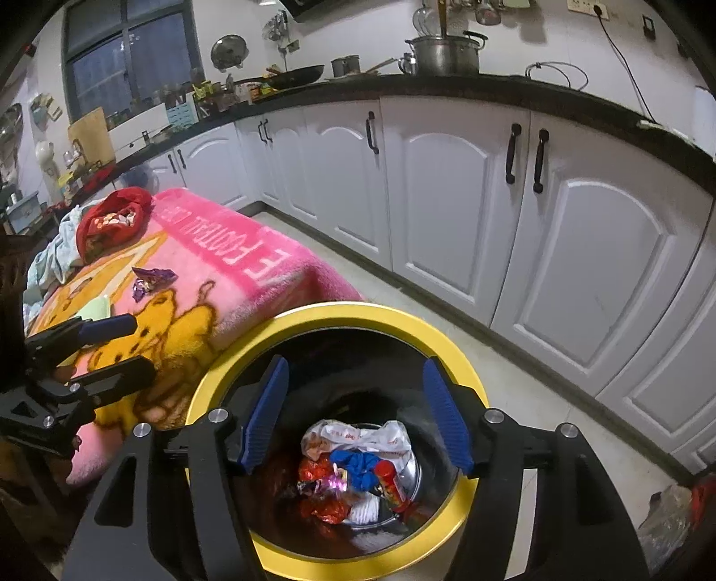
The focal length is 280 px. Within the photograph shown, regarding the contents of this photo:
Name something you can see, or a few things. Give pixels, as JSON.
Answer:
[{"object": "red bag", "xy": [112, 221]}]

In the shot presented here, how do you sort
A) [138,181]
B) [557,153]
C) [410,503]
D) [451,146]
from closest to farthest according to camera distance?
1. [410,503]
2. [557,153]
3. [451,146]
4. [138,181]

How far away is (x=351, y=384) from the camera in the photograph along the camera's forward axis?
1.209ft

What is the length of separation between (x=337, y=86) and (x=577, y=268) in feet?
2.522

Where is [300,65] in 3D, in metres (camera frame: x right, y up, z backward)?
(-0.369, 1.544, -1.348)

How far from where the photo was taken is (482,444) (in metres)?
0.065

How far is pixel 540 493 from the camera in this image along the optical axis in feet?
0.177

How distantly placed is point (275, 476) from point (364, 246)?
839 mm

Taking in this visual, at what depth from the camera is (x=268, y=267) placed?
288 millimetres

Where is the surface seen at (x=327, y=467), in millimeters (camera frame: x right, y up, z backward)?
(-42, -263, -352)

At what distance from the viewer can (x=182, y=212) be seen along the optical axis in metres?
0.493

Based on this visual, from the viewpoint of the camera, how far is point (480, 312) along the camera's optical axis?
0.725 metres

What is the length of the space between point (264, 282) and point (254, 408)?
0.211 meters

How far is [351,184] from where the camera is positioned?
2.876 ft

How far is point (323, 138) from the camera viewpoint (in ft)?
2.744

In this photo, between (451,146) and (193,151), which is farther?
(193,151)

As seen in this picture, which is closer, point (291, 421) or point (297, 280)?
point (297, 280)

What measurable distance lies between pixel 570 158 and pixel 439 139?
297mm
